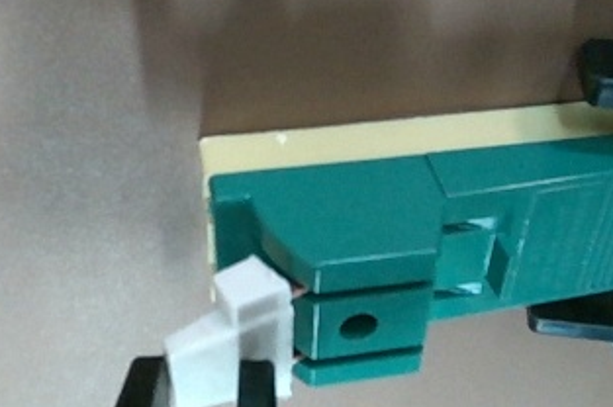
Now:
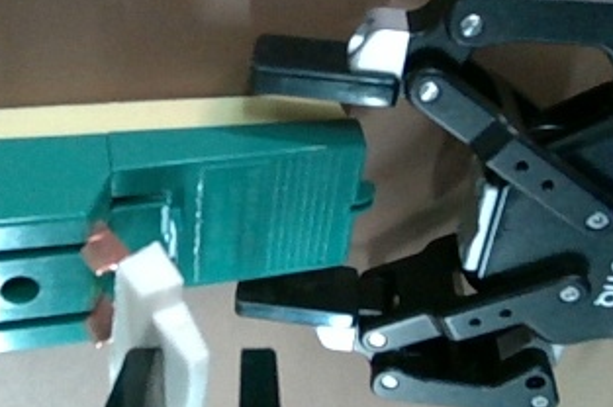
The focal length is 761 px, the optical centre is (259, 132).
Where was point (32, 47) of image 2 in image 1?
[342, 64]
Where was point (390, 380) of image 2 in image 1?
out of view
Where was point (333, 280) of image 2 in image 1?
out of view
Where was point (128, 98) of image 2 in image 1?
[431, 112]
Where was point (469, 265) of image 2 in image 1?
out of view
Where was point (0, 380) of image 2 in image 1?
hidden
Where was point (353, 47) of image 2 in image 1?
out of view
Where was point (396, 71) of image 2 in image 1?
out of view
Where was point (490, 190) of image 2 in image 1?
out of view
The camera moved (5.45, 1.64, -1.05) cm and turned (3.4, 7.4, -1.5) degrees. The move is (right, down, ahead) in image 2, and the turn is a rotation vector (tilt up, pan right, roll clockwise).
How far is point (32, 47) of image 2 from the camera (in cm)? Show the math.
Same point in image 1: (342, 64)
Lens distortion: small
With the camera's turn undone = (342, 64) rotated by (-3.4, -7.4, 1.5) degrees = (244, 111)
Shift in x = 244 − 32 = 212 px
Pixels from centre = 244 − 259 = -15 px
Depth = (focal length × move right − pixels from centre × move ahead) ÷ shift = (761 × 5.45 − (-15) × (-1.05)) ÷ 212 = (4147.45 − 15.75) ÷ 212 = 4131.7 ÷ 212 = 19.5 cm
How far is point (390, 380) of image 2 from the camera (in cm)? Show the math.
Same point in image 1: out of view, so can't triangulate
Estimated depth ≈ 24.0 cm
